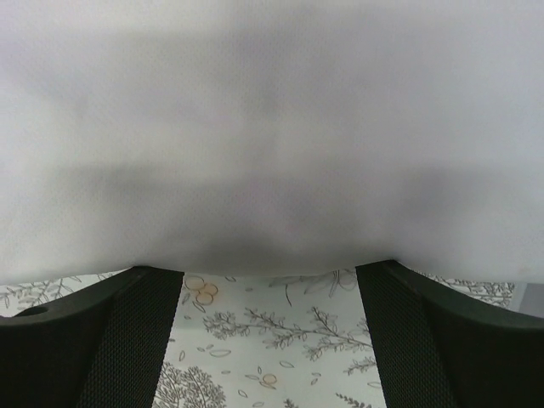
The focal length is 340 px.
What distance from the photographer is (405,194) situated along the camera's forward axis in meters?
0.126

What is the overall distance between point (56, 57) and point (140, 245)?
0.241ft

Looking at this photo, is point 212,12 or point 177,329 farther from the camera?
point 177,329

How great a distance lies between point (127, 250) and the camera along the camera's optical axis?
0.125 metres

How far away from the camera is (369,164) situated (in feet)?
0.407

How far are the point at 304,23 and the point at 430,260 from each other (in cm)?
10.2

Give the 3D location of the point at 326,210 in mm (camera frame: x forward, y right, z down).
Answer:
(126, 20, 1)

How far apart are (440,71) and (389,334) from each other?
9.5cm

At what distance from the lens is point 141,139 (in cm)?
12.0

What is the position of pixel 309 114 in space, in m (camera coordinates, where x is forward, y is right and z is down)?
(0.121, 0.014, -0.034)

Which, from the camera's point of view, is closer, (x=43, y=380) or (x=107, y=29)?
(x=43, y=380)

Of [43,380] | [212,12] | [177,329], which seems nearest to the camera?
[43,380]

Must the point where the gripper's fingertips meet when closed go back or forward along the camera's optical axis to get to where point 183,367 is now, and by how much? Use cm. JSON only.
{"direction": "forward", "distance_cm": 3.1}

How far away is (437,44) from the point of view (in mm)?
119

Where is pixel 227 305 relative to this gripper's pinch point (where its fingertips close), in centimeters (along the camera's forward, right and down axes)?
(1.5, -2.1, 2.9)

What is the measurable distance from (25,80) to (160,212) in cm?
6.7

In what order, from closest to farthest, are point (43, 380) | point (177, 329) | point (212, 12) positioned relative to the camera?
point (43, 380) → point (212, 12) → point (177, 329)

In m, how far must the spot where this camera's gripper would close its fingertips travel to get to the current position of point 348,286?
0.043

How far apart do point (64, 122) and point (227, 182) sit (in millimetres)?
64

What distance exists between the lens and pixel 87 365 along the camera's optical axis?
2.86 inches

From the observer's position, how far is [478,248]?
0.134 metres

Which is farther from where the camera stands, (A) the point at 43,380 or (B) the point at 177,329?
(B) the point at 177,329

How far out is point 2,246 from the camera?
0.126 meters

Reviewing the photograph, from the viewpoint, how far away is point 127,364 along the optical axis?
0.301ft

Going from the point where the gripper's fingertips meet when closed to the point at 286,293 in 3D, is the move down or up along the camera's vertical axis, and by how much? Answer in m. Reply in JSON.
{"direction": "down", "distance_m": 0.022}

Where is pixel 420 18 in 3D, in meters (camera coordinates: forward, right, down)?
(0.117, 0.053, -0.067)

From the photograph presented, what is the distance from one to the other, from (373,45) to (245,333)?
143mm
